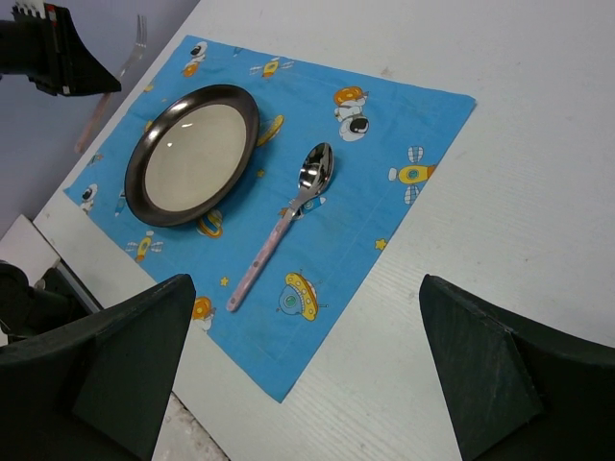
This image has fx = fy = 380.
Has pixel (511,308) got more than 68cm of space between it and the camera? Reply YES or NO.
NO

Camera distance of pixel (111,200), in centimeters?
approximately 58.5cm

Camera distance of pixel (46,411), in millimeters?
approximately 67mm

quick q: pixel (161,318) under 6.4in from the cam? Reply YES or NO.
YES

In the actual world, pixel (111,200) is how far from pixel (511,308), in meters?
approximately 0.556m

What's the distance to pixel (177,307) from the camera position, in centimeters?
approximately 13.1cm

